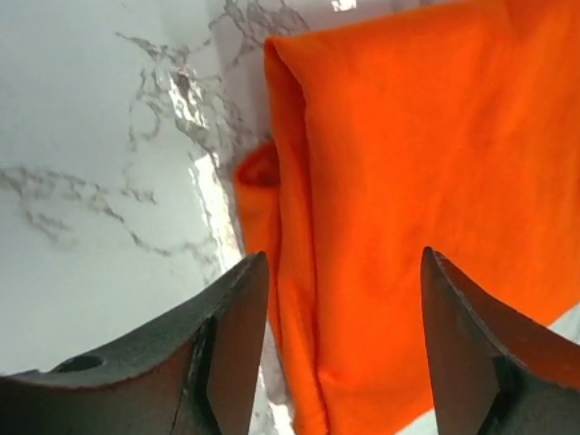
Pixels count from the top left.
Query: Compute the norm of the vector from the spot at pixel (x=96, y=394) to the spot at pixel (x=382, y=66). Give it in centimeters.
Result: ~15.2 cm.
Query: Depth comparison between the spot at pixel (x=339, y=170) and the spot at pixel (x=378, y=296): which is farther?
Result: The spot at pixel (x=378, y=296).
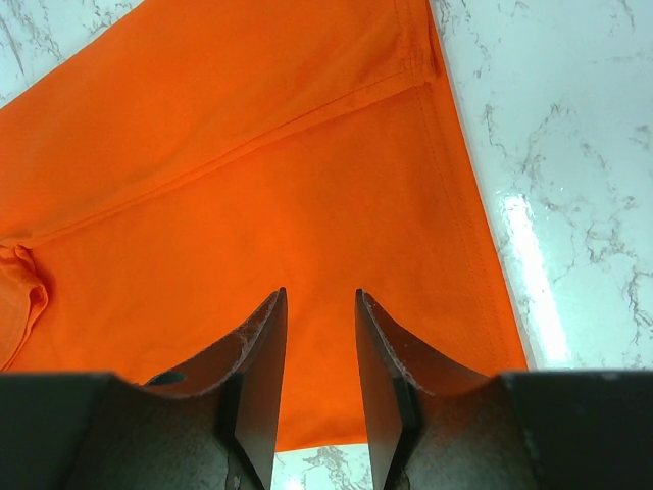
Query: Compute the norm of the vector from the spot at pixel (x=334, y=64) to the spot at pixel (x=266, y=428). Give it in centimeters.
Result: ~19.6 cm.
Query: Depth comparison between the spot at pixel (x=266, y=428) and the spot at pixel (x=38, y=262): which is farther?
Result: The spot at pixel (x=38, y=262).
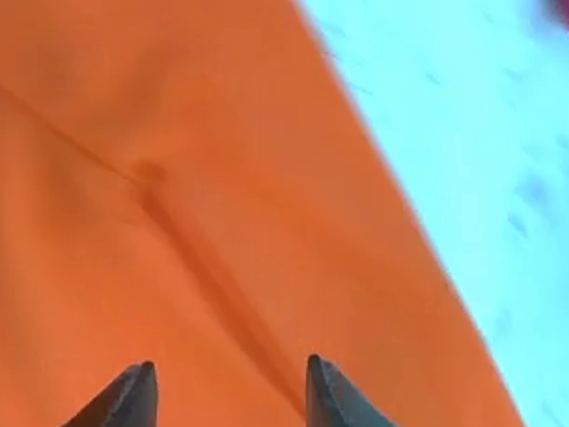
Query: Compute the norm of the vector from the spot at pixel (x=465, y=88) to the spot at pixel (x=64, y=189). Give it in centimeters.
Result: ~25.0 cm.
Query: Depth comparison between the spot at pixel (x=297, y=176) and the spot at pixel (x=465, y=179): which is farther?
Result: The spot at pixel (x=465, y=179).
